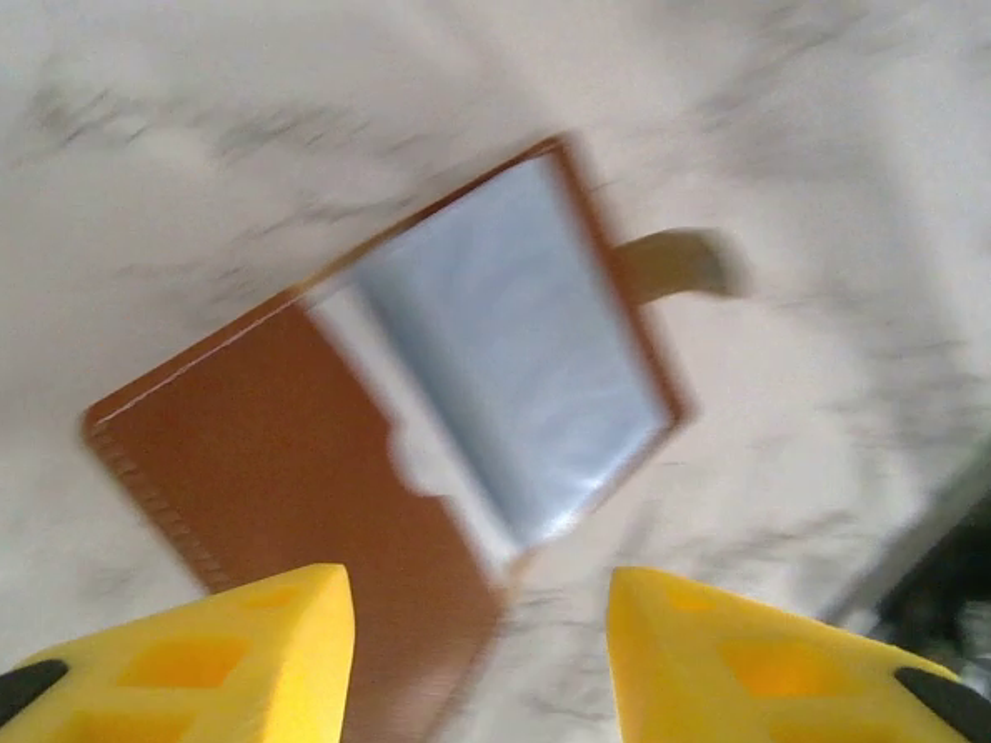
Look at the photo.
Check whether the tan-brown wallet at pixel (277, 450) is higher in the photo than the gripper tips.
Yes.
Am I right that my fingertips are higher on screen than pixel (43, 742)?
Yes.
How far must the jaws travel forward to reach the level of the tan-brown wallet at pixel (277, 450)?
Roughly 6 cm.
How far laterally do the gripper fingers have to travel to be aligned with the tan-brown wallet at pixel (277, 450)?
Probably 5 cm left.
